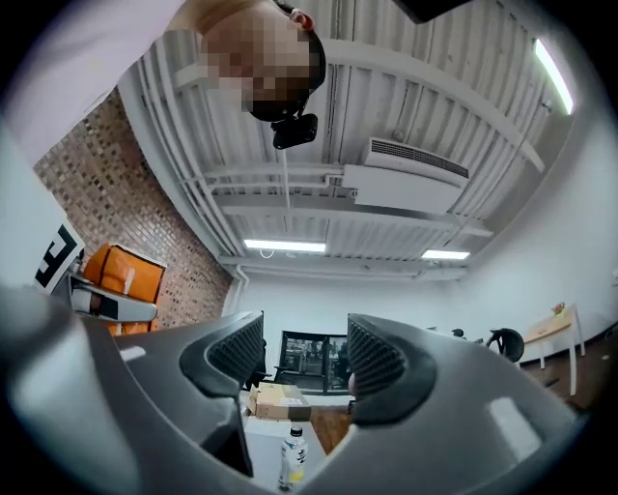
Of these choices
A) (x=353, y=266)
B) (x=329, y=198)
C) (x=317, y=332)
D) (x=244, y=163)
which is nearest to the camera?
(x=244, y=163)

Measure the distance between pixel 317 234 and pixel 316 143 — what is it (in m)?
1.482

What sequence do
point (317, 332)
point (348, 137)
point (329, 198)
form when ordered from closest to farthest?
point (348, 137), point (329, 198), point (317, 332)

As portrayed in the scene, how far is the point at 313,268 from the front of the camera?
110.48 inches

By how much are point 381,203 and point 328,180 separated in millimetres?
700

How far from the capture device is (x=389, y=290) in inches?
114.14

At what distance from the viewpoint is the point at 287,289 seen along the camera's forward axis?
2916 mm

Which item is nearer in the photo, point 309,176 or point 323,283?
point 309,176

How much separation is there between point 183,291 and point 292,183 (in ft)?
6.462

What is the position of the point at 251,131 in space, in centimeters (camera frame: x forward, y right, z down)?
(124.2, -58.9, -116.5)

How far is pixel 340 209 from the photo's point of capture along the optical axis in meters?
1.768

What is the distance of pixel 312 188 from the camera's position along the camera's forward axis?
1.805 metres

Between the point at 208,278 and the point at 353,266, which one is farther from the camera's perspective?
the point at 353,266

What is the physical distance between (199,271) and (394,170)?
9.365ft

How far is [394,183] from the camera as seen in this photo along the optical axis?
134.3 cm

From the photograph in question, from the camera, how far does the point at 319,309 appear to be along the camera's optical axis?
271.6 centimetres

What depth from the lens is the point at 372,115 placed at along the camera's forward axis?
1.057 metres

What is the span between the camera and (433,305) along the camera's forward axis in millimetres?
2643

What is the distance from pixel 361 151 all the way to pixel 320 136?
47.2 centimetres

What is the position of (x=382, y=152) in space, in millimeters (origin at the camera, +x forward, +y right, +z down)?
(1126, 685, -842)

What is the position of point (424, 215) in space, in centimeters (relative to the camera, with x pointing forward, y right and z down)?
(177.6, 169.0, -42.0)

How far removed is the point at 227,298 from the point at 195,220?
171.1 cm

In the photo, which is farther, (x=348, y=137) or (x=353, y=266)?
(x=353, y=266)
